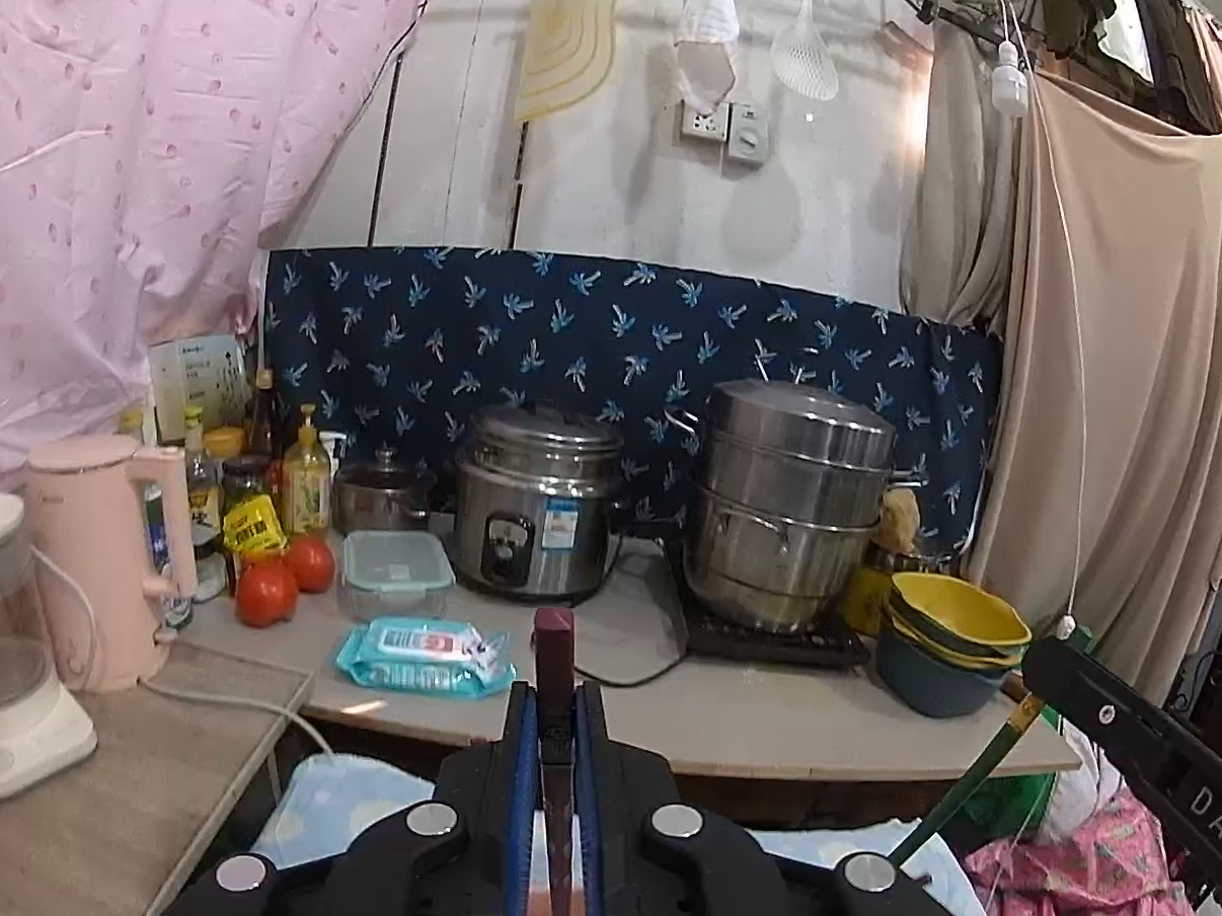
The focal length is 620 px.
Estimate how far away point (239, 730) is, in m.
0.522
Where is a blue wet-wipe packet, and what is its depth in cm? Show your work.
Position in the image: (443, 658)
Edges: (341, 648), (512, 664)
Apparent size = √((512 - 341)² + (664 - 648)²) = 172 px
Physical size ≈ 20.1 cm
Distance from the camera = focal length · physical size / apparent size = 620 · 20.1 / 172 = 72.5 cm
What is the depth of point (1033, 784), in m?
0.725
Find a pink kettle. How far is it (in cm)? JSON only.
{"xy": [83, 488], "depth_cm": 45.3}
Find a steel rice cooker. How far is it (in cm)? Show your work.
Position in the image: (539, 475)
Edges: (457, 497), (614, 506)
Apparent size = √((614 - 457)² + (506 - 497)²) = 157 px
Physical size ≈ 22.9 cm
Distance from the camera = focal length · physical size / apparent size = 620 · 22.9 / 157 = 90.4 cm
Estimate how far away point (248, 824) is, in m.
0.498
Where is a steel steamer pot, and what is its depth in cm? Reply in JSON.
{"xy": [792, 475], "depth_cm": 74.1}
